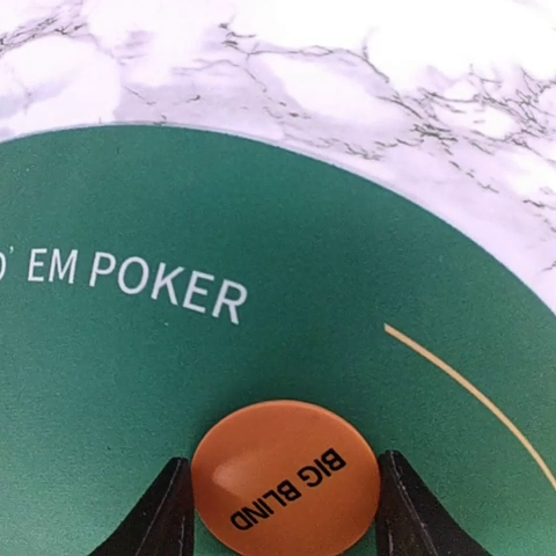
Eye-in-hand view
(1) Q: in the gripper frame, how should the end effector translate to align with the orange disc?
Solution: right: 0.0 inches, up: 0.3 inches
